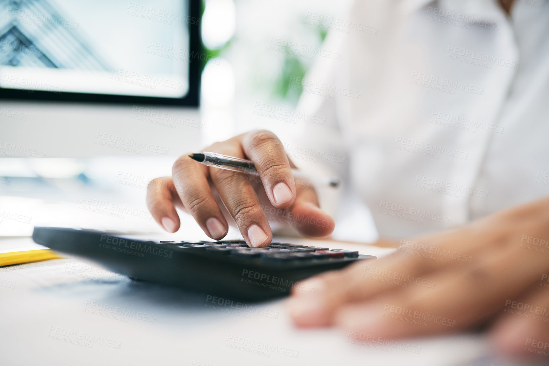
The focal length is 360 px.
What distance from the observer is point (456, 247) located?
211 millimetres

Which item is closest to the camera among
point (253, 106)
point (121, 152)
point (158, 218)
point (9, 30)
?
point (158, 218)

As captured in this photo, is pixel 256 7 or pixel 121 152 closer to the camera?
pixel 121 152

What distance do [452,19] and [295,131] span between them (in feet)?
1.12

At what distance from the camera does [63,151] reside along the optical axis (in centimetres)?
60

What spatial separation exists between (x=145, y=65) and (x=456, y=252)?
2.00 ft

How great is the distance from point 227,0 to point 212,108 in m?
0.76

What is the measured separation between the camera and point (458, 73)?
2.00ft

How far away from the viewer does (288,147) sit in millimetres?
688

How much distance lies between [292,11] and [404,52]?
5.13 feet

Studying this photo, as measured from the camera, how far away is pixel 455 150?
59 centimetres

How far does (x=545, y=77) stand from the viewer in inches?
20.1

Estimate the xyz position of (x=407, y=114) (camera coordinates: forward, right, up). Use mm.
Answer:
(622, 231, 119)

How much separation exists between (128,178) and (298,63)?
1.45 metres

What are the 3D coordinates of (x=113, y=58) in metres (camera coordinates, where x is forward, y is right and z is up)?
(0.62, -0.28, 0.22)

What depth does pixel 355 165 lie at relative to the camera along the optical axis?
2.16ft

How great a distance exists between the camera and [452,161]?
0.59 metres

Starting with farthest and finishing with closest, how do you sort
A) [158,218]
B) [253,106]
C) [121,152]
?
[253,106], [121,152], [158,218]

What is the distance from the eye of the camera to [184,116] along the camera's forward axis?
696mm

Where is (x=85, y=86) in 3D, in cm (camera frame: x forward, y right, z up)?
(61, -32, 16)

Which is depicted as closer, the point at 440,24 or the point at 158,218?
the point at 158,218

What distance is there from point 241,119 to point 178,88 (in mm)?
1361
